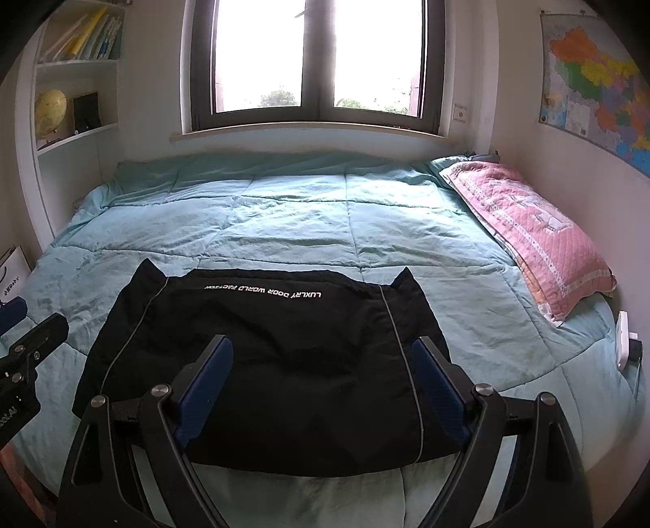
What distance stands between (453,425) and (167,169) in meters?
1.34

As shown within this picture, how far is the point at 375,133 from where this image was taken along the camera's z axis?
1.02m

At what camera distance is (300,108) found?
41.13 inches

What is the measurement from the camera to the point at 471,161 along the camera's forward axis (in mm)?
868

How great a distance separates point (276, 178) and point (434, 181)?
71.6 centimetres

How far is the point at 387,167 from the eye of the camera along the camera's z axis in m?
1.06

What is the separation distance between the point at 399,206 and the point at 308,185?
0.36m

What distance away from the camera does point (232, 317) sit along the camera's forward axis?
13.39 inches

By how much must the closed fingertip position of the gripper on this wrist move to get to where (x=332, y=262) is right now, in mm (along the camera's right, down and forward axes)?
(20, -55, 471)

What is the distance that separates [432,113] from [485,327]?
1169mm

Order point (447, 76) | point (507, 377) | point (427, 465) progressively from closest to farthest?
1. point (427, 465)
2. point (507, 377)
3. point (447, 76)

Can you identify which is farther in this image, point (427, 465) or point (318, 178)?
point (318, 178)

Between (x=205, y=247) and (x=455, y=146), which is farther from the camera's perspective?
(x=455, y=146)

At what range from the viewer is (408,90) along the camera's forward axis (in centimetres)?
101.3

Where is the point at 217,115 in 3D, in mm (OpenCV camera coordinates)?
(-543, -793, 1013)

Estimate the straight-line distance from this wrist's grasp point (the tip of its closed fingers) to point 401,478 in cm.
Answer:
26.8

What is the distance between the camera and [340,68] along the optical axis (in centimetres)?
92.8

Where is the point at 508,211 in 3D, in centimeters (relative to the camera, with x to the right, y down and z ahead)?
(62.9, -20.0, 66.5)

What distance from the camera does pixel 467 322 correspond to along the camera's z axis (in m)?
0.45

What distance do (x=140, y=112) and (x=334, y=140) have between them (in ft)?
3.36

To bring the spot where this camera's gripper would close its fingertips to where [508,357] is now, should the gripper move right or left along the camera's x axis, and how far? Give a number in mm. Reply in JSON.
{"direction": "right", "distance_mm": 360}

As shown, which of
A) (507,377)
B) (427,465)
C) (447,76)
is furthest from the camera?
(447,76)

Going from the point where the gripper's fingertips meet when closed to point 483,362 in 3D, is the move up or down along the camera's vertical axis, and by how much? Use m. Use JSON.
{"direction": "down", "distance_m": 0.132}

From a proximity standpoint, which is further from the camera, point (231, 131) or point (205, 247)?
point (231, 131)

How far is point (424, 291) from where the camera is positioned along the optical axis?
20.91 inches

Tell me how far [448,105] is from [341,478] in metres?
1.46

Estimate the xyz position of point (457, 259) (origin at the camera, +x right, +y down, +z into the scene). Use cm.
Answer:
(37.2, -3.1, 62.6)
